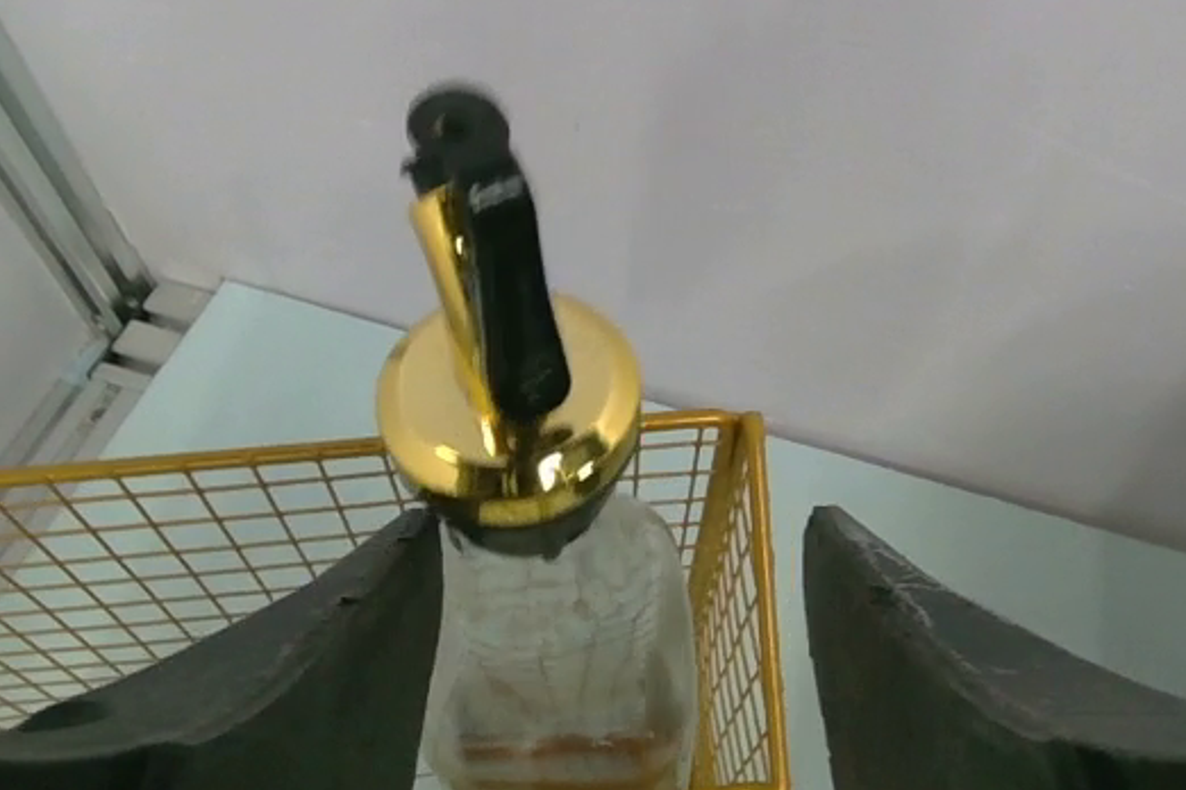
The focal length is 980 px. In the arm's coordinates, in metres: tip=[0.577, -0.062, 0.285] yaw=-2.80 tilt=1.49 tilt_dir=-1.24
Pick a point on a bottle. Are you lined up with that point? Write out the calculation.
Bottle: pixel (564, 711)
Going straight down, the gripper lands at: (623, 537)
Error right in the picture ~ -0.010 m
Error up in the picture ~ -0.010 m
Picture right, in the arm's axes = (cos(yaw), sin(yaw)) = (cos(-2.80), sin(-2.80)) = (-0.942, -0.335)
Picture up, in the arm's axes = (-sin(yaw), cos(yaw)) = (0.335, -0.942)
Move = error right * picture right + error up * picture up = -0.010 * (-0.942, -0.335) + (-0.010) * (0.335, -0.942) = (0.006, 0.013) m
New position = tip + move = (0.577, -0.062) + (0.006, 0.013) = (0.583, -0.049) m
Length of the move = sqrt(0.006**2 + 0.013**2) = 0.014 m
Lined up (within 0.02 m)? 0.014 < 0.02, so yes
